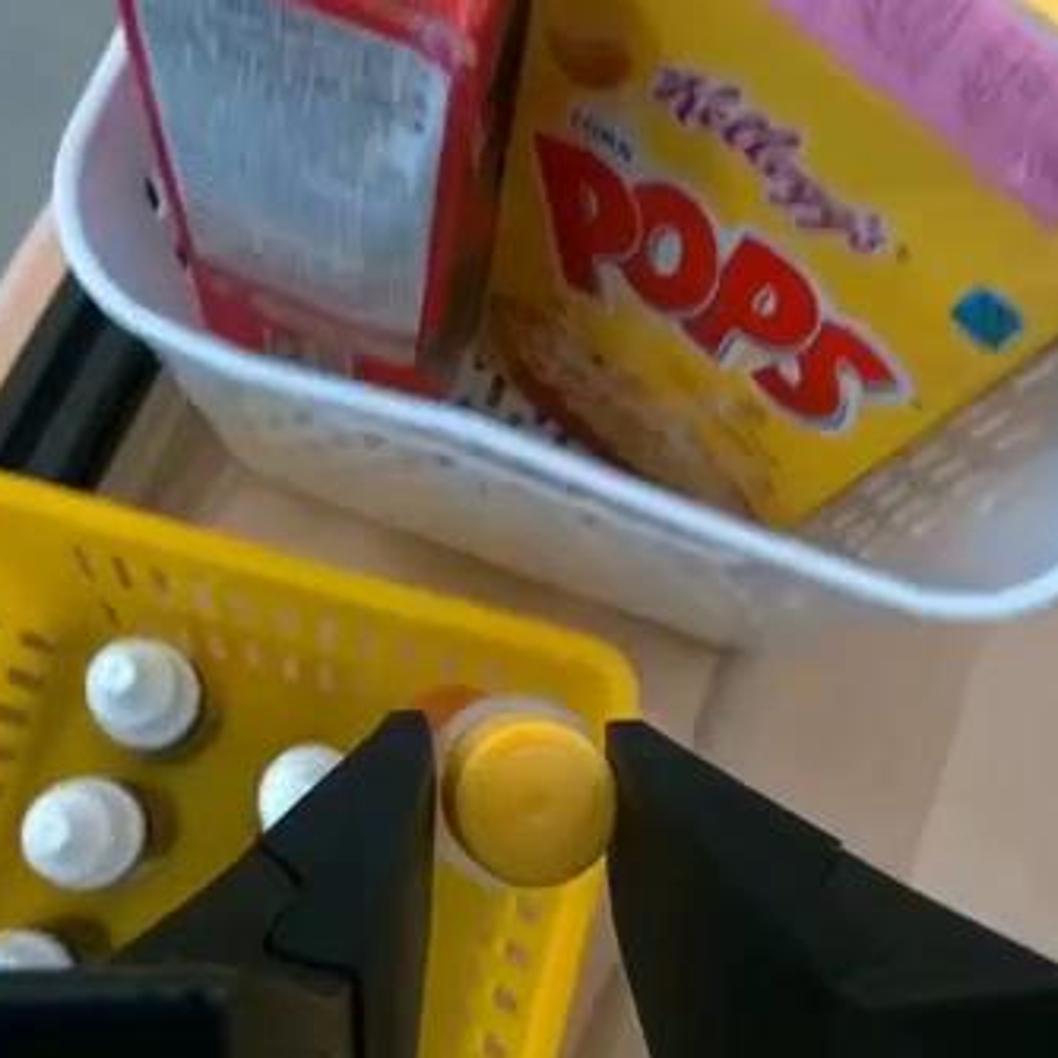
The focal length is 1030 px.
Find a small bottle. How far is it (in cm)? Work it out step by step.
Location: (87, 822)
Opposite edges: (24, 854), (144, 814)
Apparent span = sqrt((144 - 24)^2 + (854 - 814)^2) = 126 px
Real span ≈ 1.9 cm
Depth = focal length * real span / apparent span = 1030 * 1.9 / 126 = 15.5 cm
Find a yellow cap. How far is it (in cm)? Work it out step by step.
Location: (530, 796)
Opposite edges: (529, 717), (529, 885)
Apparent span = 885 - 717 = 168 px
Real span ≈ 1.5 cm
Depth = focal length * real span / apparent span = 1030 * 1.5 / 168 = 9.2 cm
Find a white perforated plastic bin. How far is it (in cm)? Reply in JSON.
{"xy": [967, 536], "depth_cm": 15.6}
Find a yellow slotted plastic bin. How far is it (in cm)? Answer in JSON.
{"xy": [45, 571], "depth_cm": 17.9}
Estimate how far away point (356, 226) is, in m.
0.130
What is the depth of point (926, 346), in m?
0.120
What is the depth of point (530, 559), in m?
0.191
